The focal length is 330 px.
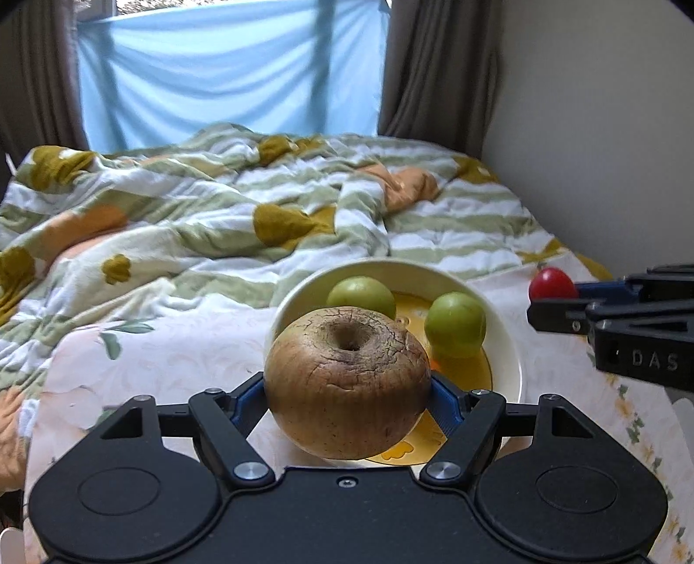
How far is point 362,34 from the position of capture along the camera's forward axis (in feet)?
3.494

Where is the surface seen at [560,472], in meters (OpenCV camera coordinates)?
(0.046, 0.040, 0.050)

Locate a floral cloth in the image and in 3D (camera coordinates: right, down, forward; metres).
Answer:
(171,347), at (-0.150, 0.054, 0.246)

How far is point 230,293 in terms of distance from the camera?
0.529 meters

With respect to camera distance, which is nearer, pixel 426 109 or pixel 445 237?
pixel 445 237

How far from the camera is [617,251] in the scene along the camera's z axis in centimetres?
67.0

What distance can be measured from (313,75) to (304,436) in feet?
4.590

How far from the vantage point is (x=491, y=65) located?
0.980 meters

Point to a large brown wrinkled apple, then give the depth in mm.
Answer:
(347, 378), 105 mm

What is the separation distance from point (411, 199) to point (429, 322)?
61.7 centimetres

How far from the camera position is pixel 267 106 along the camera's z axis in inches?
47.13

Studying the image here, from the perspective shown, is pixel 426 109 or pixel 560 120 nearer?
pixel 560 120

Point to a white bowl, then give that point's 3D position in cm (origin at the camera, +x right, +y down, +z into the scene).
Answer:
(508, 342), at (13.3, 4.8, 24.1)

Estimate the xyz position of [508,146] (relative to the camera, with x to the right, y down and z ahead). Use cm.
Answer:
(61.5, -53.2, 106.7)

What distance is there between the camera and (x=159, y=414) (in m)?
0.082

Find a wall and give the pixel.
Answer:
[609, 128]

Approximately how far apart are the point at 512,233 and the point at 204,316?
0.744m

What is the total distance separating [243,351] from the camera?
0.253 m

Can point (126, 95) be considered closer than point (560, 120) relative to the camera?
No

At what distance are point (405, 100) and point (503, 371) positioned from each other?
1229mm

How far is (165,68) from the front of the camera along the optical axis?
95.5cm
